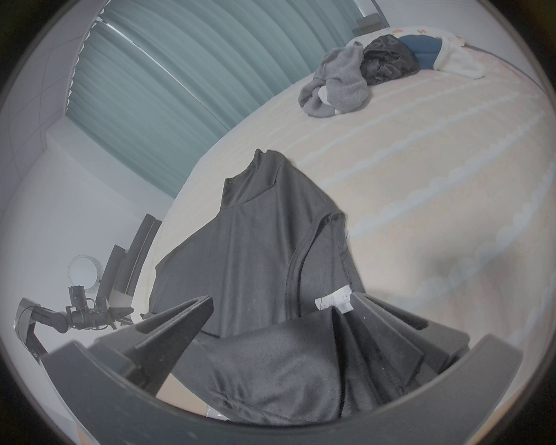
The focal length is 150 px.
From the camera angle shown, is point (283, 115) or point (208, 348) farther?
point (283, 115)

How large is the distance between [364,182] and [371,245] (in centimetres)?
7.6

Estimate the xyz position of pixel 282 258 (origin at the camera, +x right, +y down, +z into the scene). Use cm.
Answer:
(0.6, 3.9, 16.4)

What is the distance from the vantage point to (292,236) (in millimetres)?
171

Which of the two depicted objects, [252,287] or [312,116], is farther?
[312,116]

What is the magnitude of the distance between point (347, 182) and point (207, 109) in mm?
1691

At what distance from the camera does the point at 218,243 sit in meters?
0.261

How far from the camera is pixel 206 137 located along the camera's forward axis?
4.738 ft

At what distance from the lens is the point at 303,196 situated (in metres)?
0.191

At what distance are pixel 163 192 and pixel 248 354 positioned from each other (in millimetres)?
2876

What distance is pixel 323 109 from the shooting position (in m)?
0.279

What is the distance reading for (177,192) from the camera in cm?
216.9

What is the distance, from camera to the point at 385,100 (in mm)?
193

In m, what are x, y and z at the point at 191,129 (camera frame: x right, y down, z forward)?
(-0.952, -1.037, 1.354)

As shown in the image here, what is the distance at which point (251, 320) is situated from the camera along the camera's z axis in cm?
14.4

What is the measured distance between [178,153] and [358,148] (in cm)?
211.5

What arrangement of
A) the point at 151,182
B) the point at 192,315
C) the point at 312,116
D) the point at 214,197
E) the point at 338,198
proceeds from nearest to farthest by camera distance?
the point at 192,315
the point at 338,198
the point at 312,116
the point at 214,197
the point at 151,182

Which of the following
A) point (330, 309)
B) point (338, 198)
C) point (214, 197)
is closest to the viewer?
point (330, 309)

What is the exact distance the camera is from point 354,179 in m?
0.164

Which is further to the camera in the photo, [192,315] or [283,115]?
[283,115]

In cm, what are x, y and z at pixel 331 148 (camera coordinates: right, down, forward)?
(8.5, -11.6, 21.4)

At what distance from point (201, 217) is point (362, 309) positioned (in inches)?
16.45

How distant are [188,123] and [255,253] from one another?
1.831m
